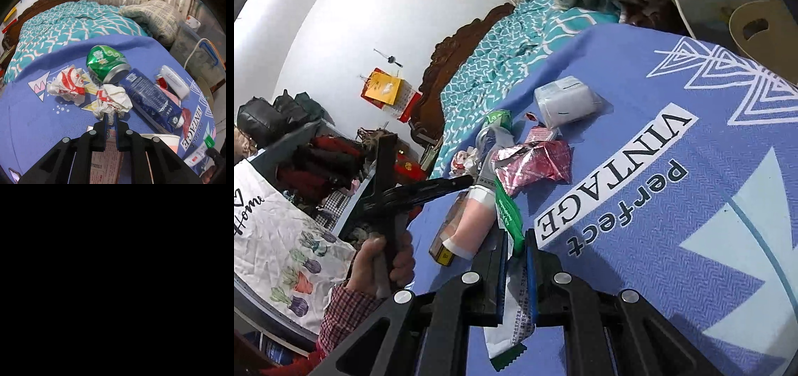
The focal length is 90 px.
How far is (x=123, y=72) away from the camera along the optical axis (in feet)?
0.49

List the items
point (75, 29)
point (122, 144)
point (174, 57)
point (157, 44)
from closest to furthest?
point (122, 144) < point (157, 44) < point (75, 29) < point (174, 57)

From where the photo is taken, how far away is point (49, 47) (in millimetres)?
241

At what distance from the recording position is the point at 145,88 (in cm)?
12.6

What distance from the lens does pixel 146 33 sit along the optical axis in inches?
17.62

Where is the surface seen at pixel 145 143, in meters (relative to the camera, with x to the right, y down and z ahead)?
(0.032, 0.046, 0.069)

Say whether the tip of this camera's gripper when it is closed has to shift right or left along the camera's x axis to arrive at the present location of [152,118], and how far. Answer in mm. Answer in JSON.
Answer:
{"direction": "right", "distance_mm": 62}

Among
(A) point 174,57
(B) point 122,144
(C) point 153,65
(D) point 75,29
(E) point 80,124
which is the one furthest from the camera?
(A) point 174,57

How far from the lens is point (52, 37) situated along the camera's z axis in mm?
342

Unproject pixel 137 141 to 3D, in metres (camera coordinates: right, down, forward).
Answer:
(0.022, 0.040, 0.065)

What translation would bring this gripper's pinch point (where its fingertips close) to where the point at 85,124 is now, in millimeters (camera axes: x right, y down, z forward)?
(-44, 15, 10)

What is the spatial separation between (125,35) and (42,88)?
1.086 ft

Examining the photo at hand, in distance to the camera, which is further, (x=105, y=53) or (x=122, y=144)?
(x=105, y=53)

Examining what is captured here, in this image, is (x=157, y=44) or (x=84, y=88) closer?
(x=84, y=88)

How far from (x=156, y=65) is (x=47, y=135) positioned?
1.101 feet

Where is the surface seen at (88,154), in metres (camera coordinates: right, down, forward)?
(-0.017, 0.044, 0.053)

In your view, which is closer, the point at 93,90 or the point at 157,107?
the point at 157,107

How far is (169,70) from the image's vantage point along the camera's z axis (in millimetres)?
168

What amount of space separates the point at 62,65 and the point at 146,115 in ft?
0.81

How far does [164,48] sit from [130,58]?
9.09 inches

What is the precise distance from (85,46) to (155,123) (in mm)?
250

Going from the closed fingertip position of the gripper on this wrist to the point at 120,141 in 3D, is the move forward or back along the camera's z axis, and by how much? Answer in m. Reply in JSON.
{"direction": "back", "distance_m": 0.060}

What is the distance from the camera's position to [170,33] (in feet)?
1.03

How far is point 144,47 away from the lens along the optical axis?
0.945 ft

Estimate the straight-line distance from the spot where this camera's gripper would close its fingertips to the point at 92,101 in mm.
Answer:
54

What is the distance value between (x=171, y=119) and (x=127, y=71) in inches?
4.37

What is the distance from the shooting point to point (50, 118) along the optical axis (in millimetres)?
137
